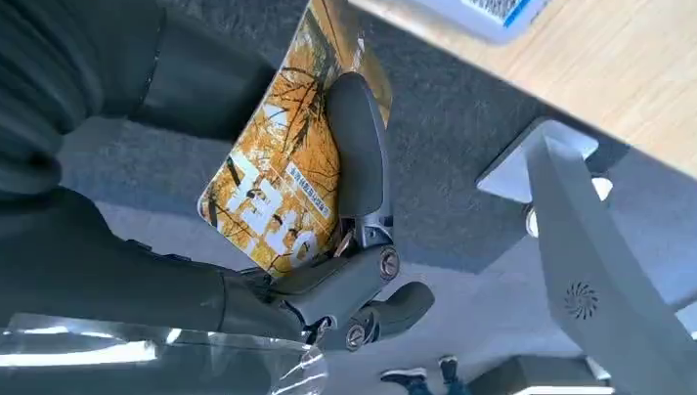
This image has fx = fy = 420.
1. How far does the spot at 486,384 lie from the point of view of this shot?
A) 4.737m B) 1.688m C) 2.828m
C)
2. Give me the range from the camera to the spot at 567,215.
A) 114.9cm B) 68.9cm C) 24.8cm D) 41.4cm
A)
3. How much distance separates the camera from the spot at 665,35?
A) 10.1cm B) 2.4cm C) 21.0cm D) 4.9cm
C)
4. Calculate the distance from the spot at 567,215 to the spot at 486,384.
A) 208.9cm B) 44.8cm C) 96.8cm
A)
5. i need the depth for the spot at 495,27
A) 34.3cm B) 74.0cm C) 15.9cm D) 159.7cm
C)
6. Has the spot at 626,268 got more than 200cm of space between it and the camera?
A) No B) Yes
A)
